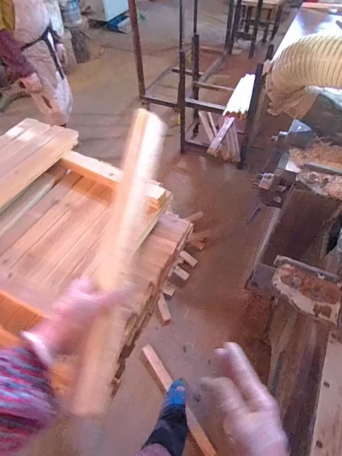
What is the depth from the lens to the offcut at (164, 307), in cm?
139.5
